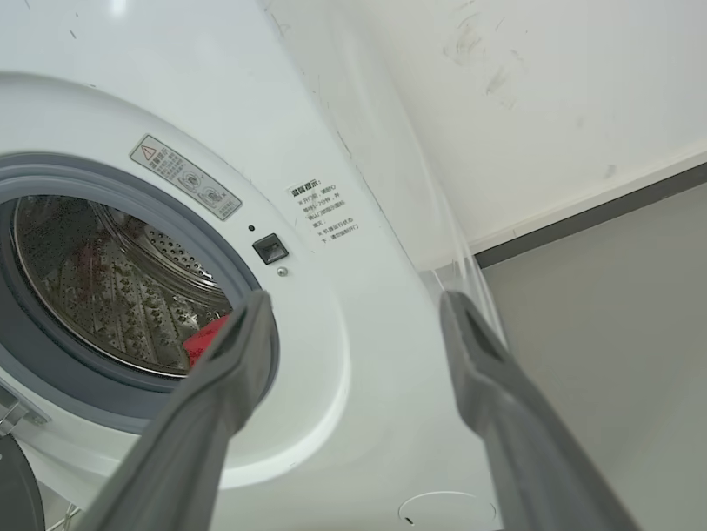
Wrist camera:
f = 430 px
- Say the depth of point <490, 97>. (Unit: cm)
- Point <490, 97> sits about 83.6 cm away.
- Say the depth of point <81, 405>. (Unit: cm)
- Point <81, 405> sits about 49.5 cm away.
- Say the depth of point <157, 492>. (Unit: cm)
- Point <157, 492> sits about 6.1 cm away.
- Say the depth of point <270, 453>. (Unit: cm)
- Point <270, 453> sits about 50.0 cm away.
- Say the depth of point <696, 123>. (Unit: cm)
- Point <696, 123> sits about 80.1 cm away.
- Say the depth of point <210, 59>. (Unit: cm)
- Point <210, 59> sits about 25.8 cm away.
